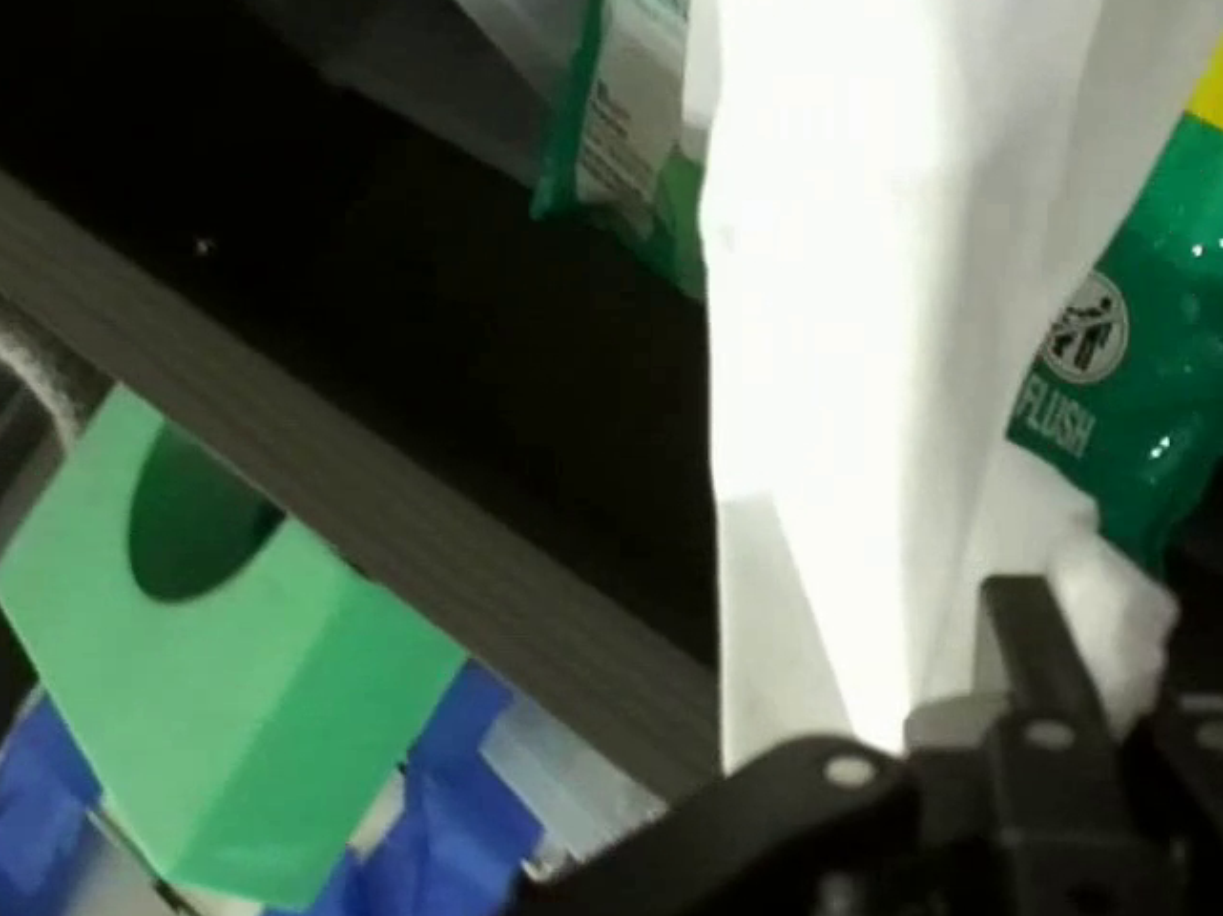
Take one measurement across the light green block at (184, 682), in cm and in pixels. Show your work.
Actual span ≈ 7.4 cm
Edges: (103, 787), (303, 529)
Span in the image = sqrt((303 - 103)^2 + (787 - 529)^2) = 326 px
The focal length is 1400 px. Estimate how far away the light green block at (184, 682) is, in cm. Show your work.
Distance = focal length * actual span / span in the image = 1400 * 7.4 / 326 = 31.8 cm
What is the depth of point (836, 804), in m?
0.11
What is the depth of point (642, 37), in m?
0.41
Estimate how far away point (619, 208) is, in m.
0.44
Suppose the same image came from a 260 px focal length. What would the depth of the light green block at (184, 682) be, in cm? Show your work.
Distance = focal length * actual span / span in the image = 260 * 7.4 / 326 = 5.9 cm
